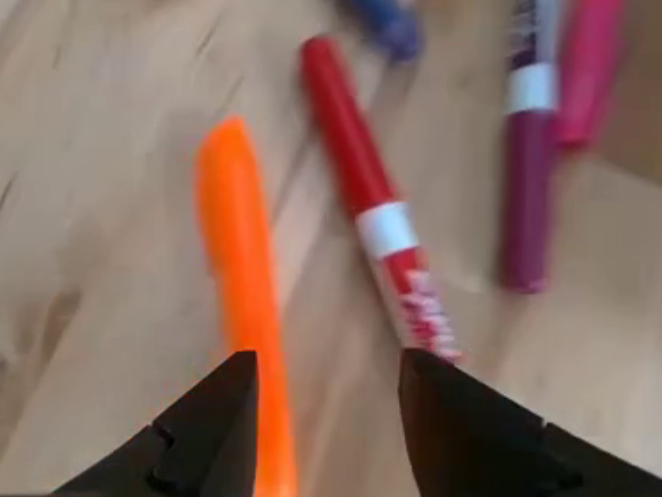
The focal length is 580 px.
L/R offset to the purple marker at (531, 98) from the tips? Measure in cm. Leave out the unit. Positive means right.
5.3
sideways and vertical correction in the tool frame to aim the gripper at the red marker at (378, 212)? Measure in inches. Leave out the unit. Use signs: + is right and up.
0.5, 0.9
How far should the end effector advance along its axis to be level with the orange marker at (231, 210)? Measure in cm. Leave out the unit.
3.4
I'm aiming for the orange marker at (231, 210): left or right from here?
left
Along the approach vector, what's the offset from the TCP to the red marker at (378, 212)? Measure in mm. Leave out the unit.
35
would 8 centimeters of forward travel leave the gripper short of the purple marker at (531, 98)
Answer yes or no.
No.
